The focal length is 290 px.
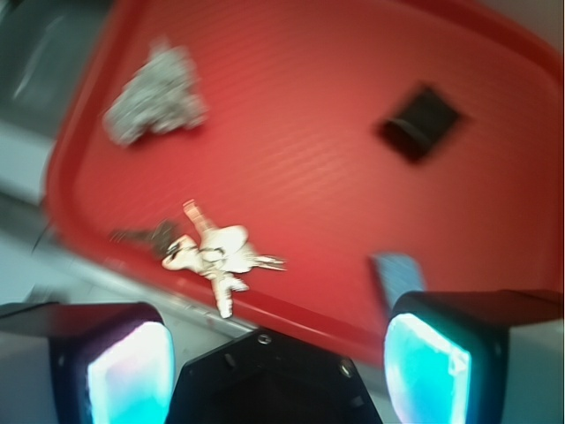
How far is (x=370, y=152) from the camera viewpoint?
229mm

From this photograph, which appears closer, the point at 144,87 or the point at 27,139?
the point at 144,87

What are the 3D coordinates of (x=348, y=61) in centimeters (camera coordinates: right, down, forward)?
(6.6, -12.8, 23.6)

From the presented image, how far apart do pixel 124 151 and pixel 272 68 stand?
0.137 m

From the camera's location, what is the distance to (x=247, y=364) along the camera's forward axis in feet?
0.648

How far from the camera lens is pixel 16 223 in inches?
9.29

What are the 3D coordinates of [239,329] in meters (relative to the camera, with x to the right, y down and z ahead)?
(-0.021, 0.083, 0.213)

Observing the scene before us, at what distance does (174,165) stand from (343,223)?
5.47 inches

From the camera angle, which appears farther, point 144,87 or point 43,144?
point 43,144

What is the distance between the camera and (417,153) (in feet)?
0.707

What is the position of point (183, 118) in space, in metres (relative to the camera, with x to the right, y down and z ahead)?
(-0.061, -0.069, 0.205)

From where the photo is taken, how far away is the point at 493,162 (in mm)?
229

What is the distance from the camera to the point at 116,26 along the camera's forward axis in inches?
8.84

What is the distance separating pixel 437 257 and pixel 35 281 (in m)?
0.333

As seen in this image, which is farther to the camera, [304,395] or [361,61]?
[361,61]

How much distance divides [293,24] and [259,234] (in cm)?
17.9

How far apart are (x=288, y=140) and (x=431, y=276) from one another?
0.153 metres

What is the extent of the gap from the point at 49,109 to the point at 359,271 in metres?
0.300

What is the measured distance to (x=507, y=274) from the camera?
0.221 m

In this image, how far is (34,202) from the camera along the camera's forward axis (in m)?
0.237

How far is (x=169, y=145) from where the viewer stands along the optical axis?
22.8cm
